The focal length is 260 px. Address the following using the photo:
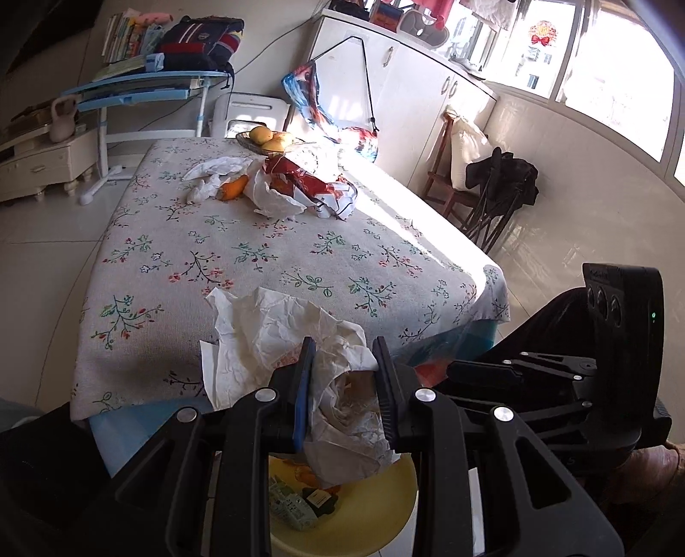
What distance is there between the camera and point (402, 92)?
1.123m

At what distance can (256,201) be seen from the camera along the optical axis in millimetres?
273

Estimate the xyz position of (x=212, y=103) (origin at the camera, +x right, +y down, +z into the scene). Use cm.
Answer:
(-61.6, -83.7, 95.1)

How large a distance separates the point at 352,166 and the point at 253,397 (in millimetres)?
524

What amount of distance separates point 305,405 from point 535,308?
1.529 meters

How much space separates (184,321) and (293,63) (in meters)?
1.491

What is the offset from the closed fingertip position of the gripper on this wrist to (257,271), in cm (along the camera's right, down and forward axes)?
(-6.9, -4.1, 8.1)

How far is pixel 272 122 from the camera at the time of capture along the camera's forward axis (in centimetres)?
109.1

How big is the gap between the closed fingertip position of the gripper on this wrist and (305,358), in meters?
0.033

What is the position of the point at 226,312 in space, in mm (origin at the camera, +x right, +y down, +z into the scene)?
(-69, 21, 149)

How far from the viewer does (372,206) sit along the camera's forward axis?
15.30 inches

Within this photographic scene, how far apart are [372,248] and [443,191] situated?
1.430m

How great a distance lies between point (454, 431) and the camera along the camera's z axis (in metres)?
0.058

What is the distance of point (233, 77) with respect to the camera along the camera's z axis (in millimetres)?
834

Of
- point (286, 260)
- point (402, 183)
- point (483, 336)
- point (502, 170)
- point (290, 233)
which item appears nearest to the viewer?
point (286, 260)

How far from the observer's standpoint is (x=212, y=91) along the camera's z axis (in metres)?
0.902

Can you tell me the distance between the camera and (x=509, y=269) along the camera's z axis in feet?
4.377

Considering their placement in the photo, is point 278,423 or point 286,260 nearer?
point 278,423

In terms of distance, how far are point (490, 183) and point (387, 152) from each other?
0.607 m

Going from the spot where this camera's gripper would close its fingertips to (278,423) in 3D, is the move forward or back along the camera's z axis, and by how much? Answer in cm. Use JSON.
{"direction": "back", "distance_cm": 6.2}

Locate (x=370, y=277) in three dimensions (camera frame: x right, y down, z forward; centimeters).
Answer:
(2.8, -0.2, 25.0)

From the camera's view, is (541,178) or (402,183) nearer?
(541,178)

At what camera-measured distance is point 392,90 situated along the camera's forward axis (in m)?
1.102

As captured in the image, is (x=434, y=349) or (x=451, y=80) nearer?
(x=434, y=349)

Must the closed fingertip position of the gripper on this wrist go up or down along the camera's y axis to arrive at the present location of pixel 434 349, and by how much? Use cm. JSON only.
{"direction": "down", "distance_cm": 7.3}

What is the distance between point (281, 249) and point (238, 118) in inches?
45.39

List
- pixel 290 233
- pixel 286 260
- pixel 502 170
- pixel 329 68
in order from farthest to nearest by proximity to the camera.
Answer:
pixel 502 170 → pixel 329 68 → pixel 290 233 → pixel 286 260
